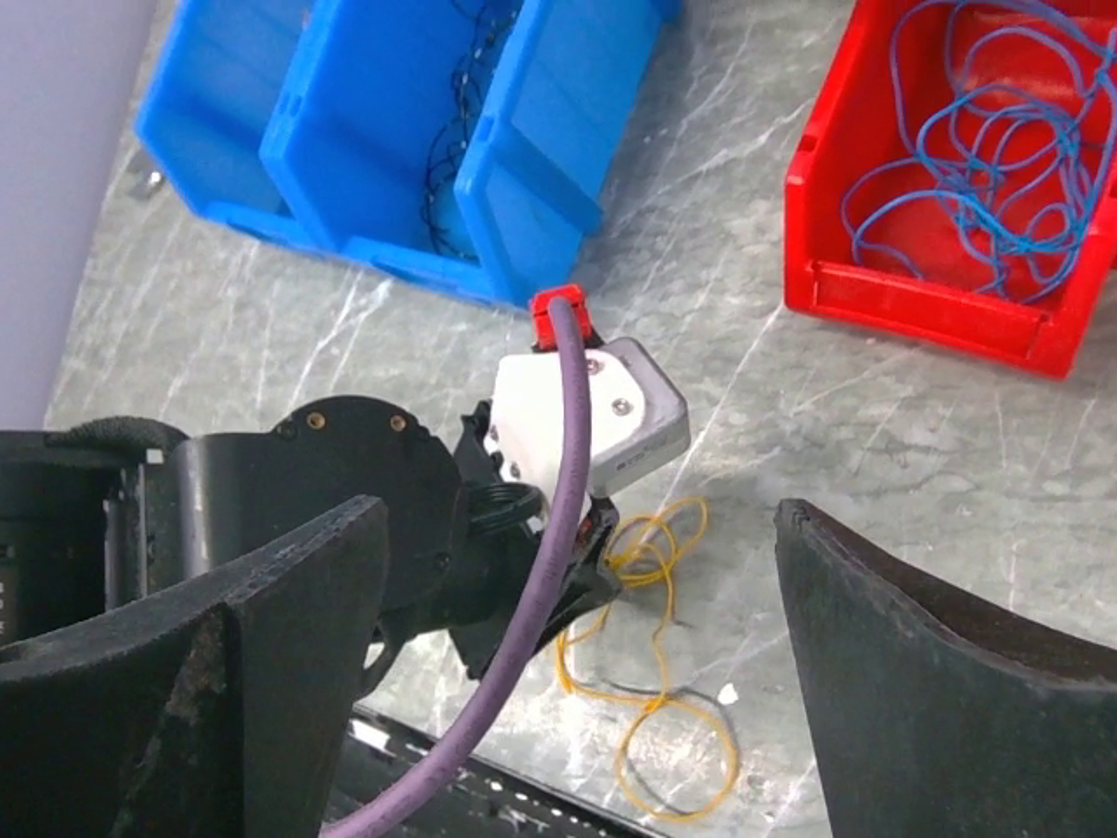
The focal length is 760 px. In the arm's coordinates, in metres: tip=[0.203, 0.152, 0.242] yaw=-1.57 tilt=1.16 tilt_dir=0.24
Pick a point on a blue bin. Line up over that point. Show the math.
Blue bin: pixel (388, 131)
Spot straight below the gripper: (837, 556)
Offset right in the picture ≈ -0.239 m
Offset up in the picture ≈ 0.258 m
Picture right, in the arm's axes = (cos(yaw), sin(yaw)) = (cos(-1.57), sin(-1.57)) = (0.001, -1.000)
Picture up, in the arm's axes = (-sin(yaw), cos(yaw)) = (1.000, 0.001)
Move = offset right × picture right + offset up × picture up = -0.239 × (0.001, -1.000) + 0.258 × (1.000, 0.001) = (0.258, 0.239) m
Goal = tip + move = (0.203, 0.152) + (0.258, 0.239) = (0.461, 0.391) m
Length of the move = √(0.258² + 0.239²) = 0.352 m
Lined up to begin with (within 0.02 m)? 0.352 ≥ 0.02, so no
